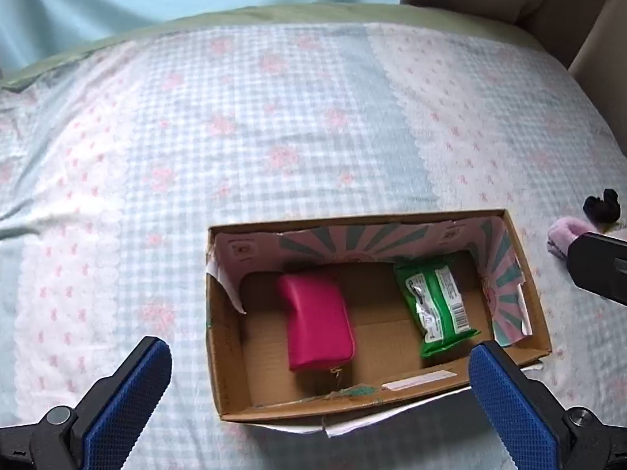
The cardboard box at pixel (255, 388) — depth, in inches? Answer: 13.5
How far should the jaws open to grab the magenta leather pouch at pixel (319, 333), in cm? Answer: 6.0
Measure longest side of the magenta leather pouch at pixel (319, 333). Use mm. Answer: 100
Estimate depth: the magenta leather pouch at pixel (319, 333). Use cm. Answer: 33.4
